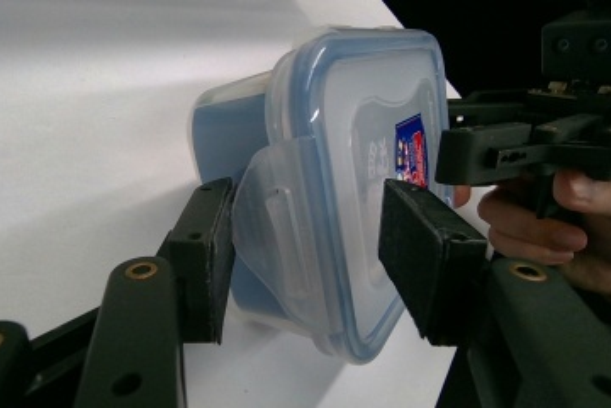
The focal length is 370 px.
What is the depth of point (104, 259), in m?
0.12
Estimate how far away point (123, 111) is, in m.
0.15
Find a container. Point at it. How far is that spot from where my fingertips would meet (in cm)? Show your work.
Where the fingertips would meet: at (305, 225), depth ≈ 11.2 cm
Container: at (325, 126), depth ≈ 9.0 cm
Ahead = object depth − fingertip depth = 9.0 − 11.2 = -2.2 cm
Right of the fingertips ≈ 0.3 cm
Down from the fingertips ≈ -2.5 cm
Distance = √(ahead² + right² + down²) = √((-2.2)² + 0.3² + (-2.5)²) = 3.3 cm
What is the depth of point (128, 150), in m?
0.14
